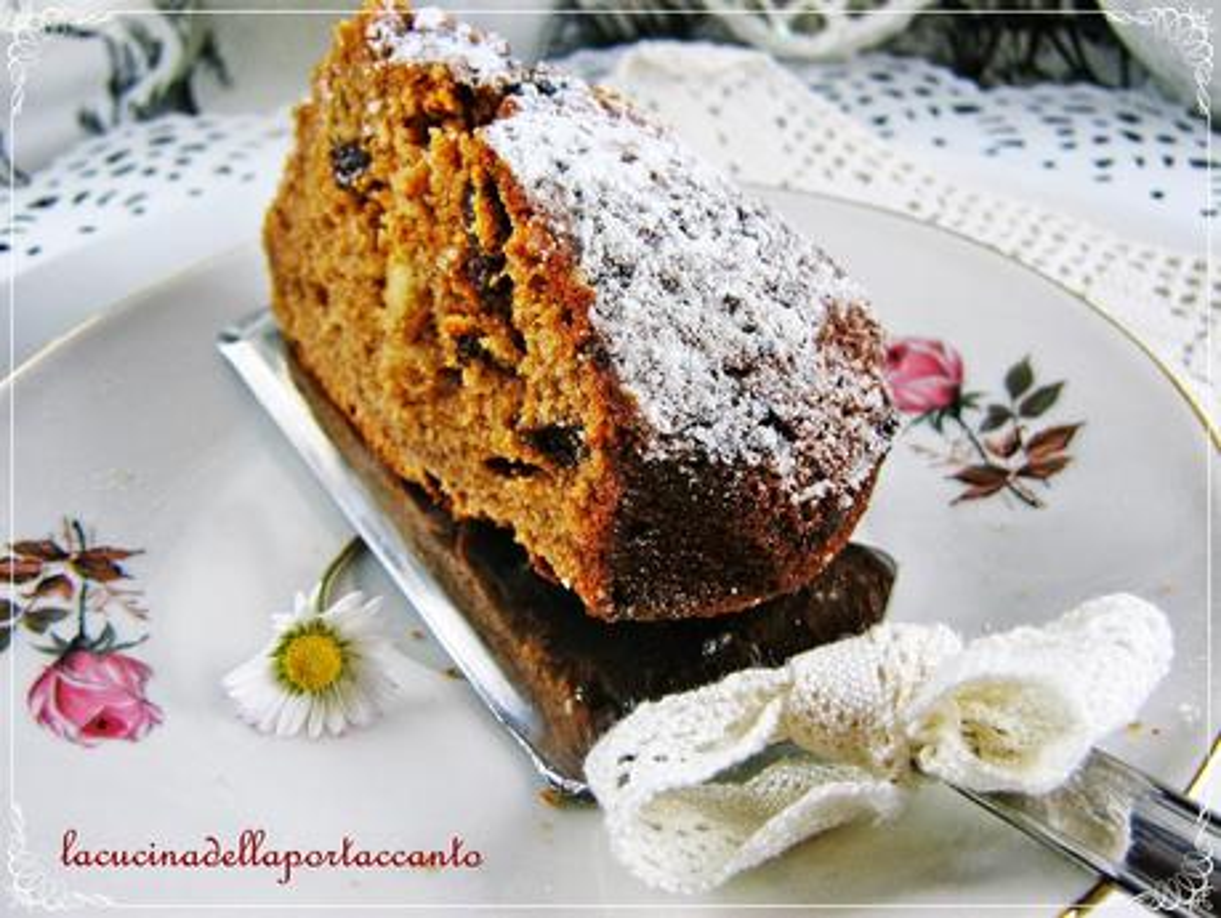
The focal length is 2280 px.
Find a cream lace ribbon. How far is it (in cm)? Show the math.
Pixel: (863, 733)
Opposite edges: (607, 807), (1166, 647)
Apparent size = √((1166 − 607)² + (807 − 647)²) = 581 px
Physical size ≈ 7.0 cm
Depth = focal length × physical size ÷ apparent size = 2280 × 7.0 ÷ 581 = 27.5 cm
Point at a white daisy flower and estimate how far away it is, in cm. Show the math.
Pixel: (320, 666)
Opposite edges: (240, 714), (387, 629)
Apparent size = √((387 − 240)² + (714 − 629)²) = 170 px
Physical size ≈ 2.3 cm
Depth = focal length × physical size ÷ apparent size = 2280 × 2.3 ÷ 170 = 30.8 cm
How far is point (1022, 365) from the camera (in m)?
0.36
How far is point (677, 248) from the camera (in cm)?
30.1
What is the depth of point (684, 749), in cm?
27.6
